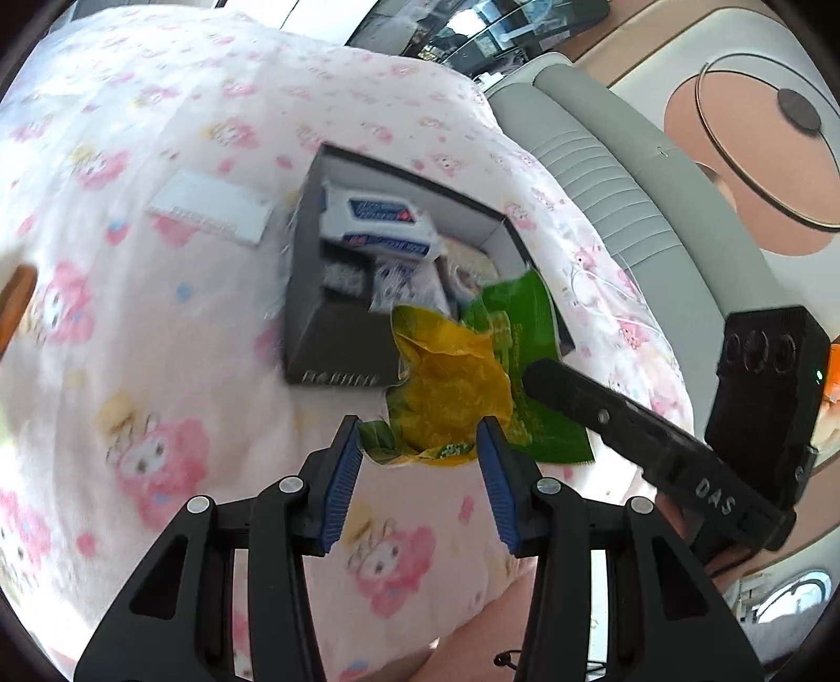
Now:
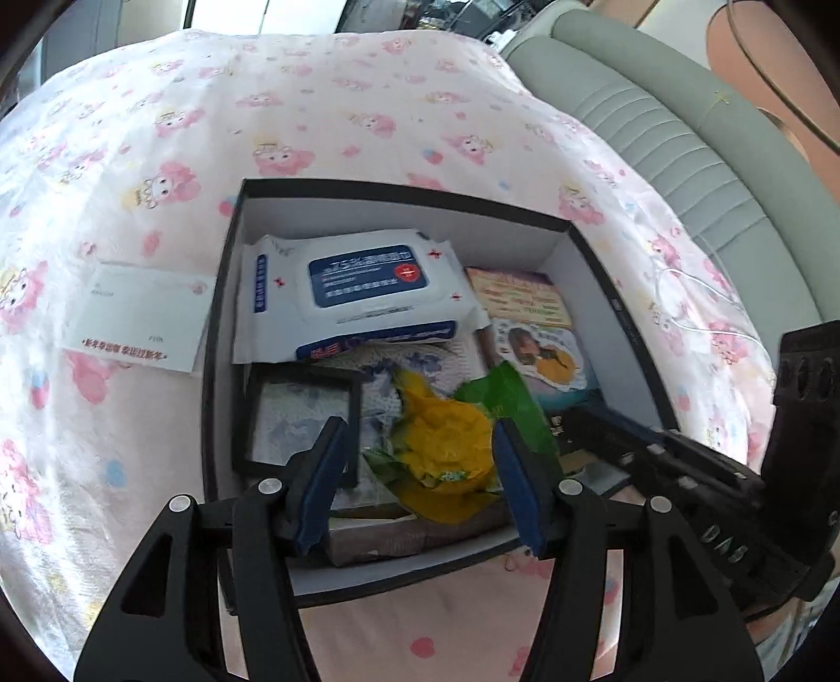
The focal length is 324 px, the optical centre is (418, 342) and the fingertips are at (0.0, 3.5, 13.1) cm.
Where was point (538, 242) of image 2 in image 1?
[484, 227]
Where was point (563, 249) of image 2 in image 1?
[499, 233]
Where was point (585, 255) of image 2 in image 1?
[515, 242]
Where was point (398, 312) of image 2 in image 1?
[398, 232]
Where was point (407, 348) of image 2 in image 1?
[397, 258]
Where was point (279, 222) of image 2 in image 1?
[333, 173]
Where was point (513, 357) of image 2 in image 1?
[458, 281]
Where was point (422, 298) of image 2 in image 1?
[411, 229]
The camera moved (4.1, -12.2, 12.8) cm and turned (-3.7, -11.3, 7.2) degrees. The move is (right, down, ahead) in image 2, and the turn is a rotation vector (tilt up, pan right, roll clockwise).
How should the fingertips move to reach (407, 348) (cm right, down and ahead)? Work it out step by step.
In image 1: (397, 258)
Lens distortion: small
With the camera's turn undone = (397, 258) rotated by (3.7, 11.3, -7.2) degrees = (449, 234)
Disparity in y = 234 − 348 = -114 px
Pixels from centre = 234 − 342 = -108 px
Depth = (focal length × move down − pixels from centre × move ahead) / disparity = (324 × (-12.2) − (-108) × 12.8) / (-114) = (-3952.8 − (-1382.4)) / (-114) = -2570.4 / (-114) = 22.5 cm
Right of the camera = (x − centre x) × depth / focal length = (407 − 418) × 22.5 / 324 = -0.8 cm
Down from the camera = (y − centre y) × depth / focal length = (348 − 342) × 22.5 / 324 = 0.4 cm
Offset = (right, down, depth) − fingertips = (-0.8, 0.4, 22.5) − (0.0, 3.5, 13.1) = (-0.8, -3.1, 9.4) cm
Is that point where the fingertips would close? no
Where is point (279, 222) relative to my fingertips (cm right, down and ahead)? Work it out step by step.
In image 1: (333, 173)
Lens distortion: noticeable, but triangulation still works here
With the camera's turn undone = (333, 173) rotated by (3.7, 11.3, -7.2) degrees = (375, 161)
Disparity in x = 375 − 279 = 96 px
Pixels from centre = 375 − 418 = -43 px
Depth = (focal length × move right − pixels from centre × move ahead) / disparity = (324 × 4.1 − (-43) × 12.8) / 96 = (1328.4 − (-550.4)) / 96 = 1878.8 / 96 = 19.6 cm
Right of the camera ≈ -9.5 cm
Down from the camera ≈ -8.2 cm
Offset = (right, down, depth) − fingertips = (-9.5, -8.2, 19.6) − (0.0, 3.5, 13.1) = (-9.5, -11.7, 6.5) cm
Is that point where the fingertips would close? no
